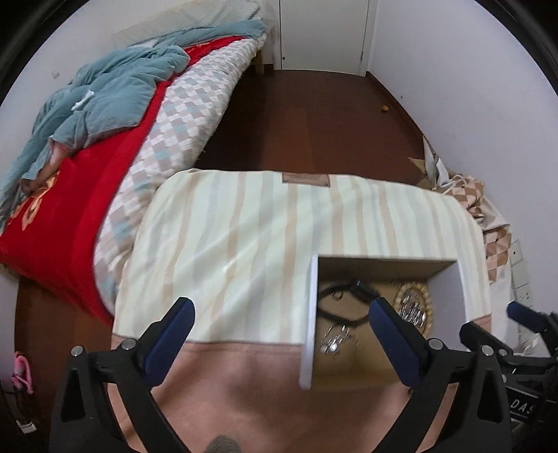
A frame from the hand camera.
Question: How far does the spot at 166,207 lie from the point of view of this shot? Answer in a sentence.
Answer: The camera sees the spot at 166,207 at a depth of 0.296 m.

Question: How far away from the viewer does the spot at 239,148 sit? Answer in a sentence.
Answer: The distance between the lens and the spot at 239,148 is 1.021 m.

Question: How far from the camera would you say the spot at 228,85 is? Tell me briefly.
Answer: The spot at 228,85 is at a depth of 0.563 m.

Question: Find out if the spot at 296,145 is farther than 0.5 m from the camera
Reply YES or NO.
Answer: YES

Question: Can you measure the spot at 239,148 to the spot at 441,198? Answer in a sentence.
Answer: The 3D distance between the spot at 239,148 and the spot at 441,198 comes to 0.956 m.

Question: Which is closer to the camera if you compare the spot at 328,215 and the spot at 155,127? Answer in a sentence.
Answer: Between the spot at 328,215 and the spot at 155,127, the one more in the foreground is the spot at 328,215.

